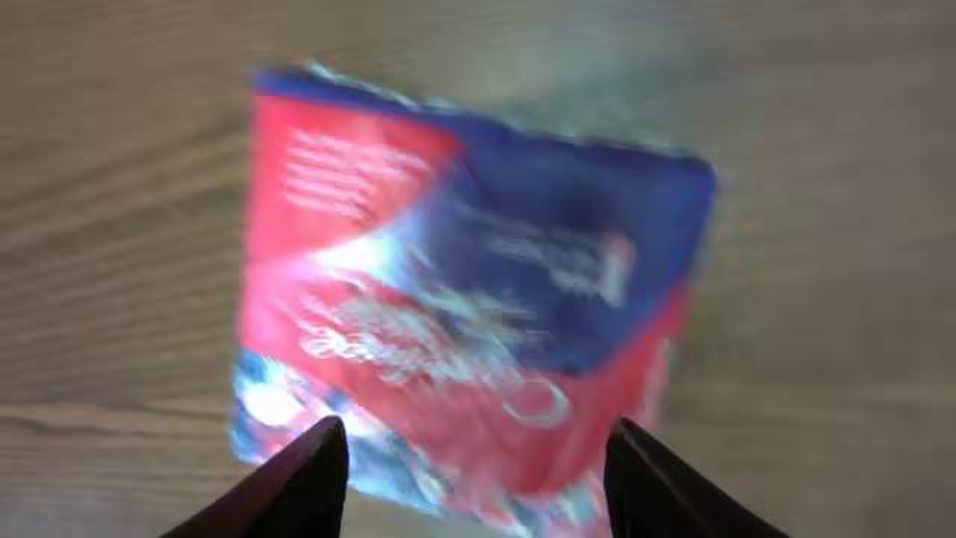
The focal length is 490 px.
> Forward distance along the gripper's pointing direction, fingertips to the packet at 396,238 in inches? Leave out the unit.
1.8
> Must the end effector translate rightward to align with the packet at 396,238?
no
